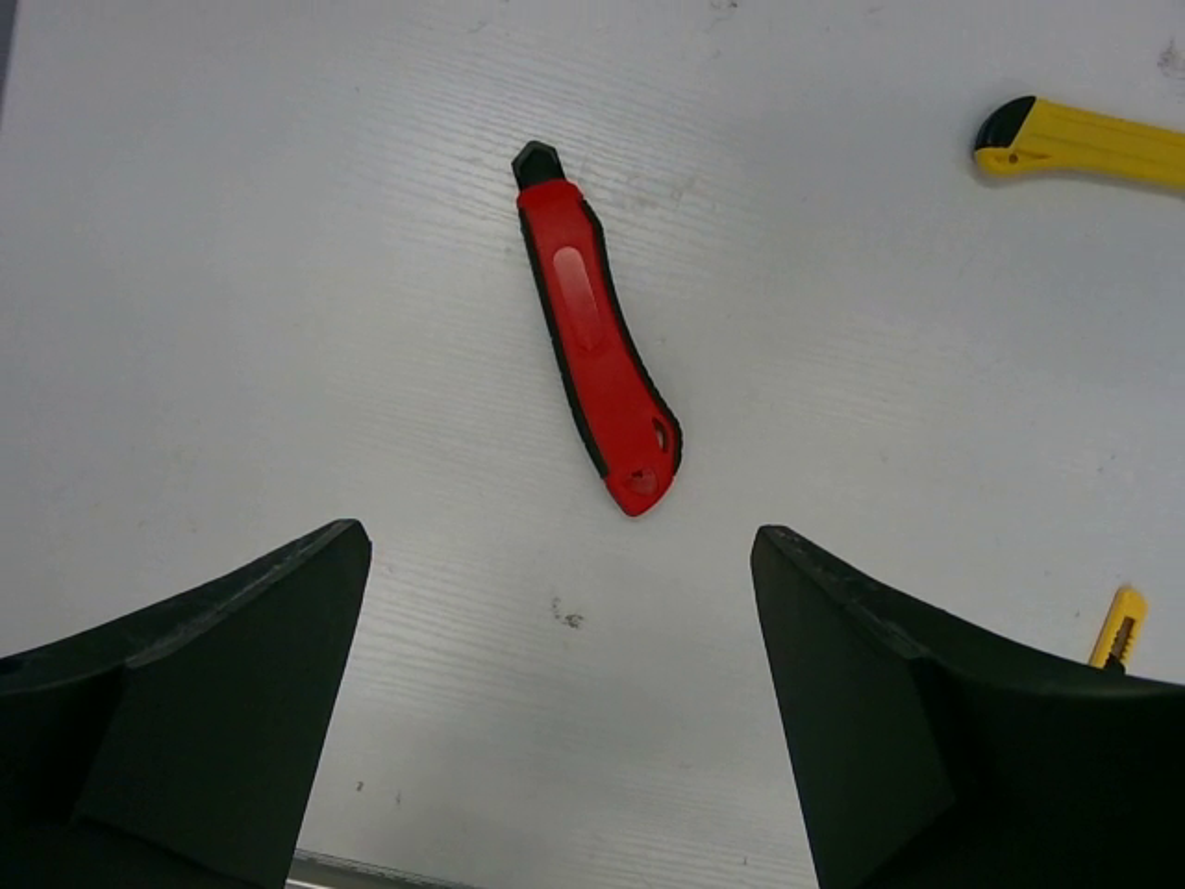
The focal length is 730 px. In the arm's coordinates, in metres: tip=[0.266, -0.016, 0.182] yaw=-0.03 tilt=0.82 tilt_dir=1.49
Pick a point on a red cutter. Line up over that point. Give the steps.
Red cutter: pixel (595, 334)
Going straight down, the gripper lands at: (553, 472)
Gap right in the image ≈ 0.017 m
Gap up in the image ≈ 0.058 m
Image right, in the arm's axes = (cos(yaw), sin(yaw)) = (cos(-0.03), sin(-0.03)) = (1.000, -0.030)
Image up, in the arm's axes = (-sin(yaw), cos(yaw)) = (0.030, 1.000)
Move = gap right × image right + gap up × image up = 0.017 × (1.000, -0.030) + 0.058 × (0.030, 1.000) = (0.019, 0.057) m
Goal = tip + move = (0.266, -0.016) + (0.019, 0.057) = (0.285, 0.041) m
Length of the move = √(0.019² + 0.057²) = 0.060 m
Lined up to begin with (within 0.02 m)? 0.060 ≥ 0.02, so no
